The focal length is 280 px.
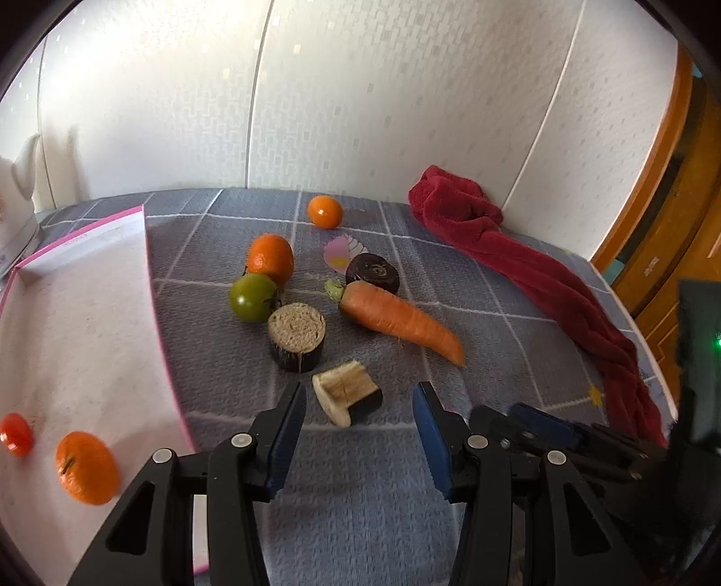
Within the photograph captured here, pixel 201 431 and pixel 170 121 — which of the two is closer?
pixel 201 431

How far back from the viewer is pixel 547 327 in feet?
0.856

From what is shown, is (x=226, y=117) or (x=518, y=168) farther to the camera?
(x=518, y=168)

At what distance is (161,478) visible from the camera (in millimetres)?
54

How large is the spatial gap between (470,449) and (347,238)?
0.792 ft

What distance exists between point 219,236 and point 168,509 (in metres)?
0.245

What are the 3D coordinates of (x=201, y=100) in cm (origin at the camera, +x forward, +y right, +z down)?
(21.5, -18.7, -25.5)

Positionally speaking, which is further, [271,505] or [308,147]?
[308,147]

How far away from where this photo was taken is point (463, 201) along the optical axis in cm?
26.8

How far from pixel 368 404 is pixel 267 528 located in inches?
3.37

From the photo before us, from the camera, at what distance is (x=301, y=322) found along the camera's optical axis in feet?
0.528

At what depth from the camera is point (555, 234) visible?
43.8 cm

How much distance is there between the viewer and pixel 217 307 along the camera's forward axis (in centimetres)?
18.4

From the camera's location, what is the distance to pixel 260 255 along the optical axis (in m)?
0.183

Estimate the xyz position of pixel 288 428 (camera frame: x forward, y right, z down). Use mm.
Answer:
(89, -25, 40)

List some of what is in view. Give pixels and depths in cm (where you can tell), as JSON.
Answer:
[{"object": "carrot", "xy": [399, 322], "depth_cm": 18.8}, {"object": "small orange", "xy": [324, 211], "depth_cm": 26.2}, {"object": "green tomato", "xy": [252, 297], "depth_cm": 16.5}, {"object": "wooden door", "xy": [666, 217]}, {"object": "pink-rimmed tray", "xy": [86, 316]}, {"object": "cut eggplant wedge", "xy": [348, 392], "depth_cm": 13.6}]

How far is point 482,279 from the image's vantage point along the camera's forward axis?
28.6 centimetres

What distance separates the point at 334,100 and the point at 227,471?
35.0 cm
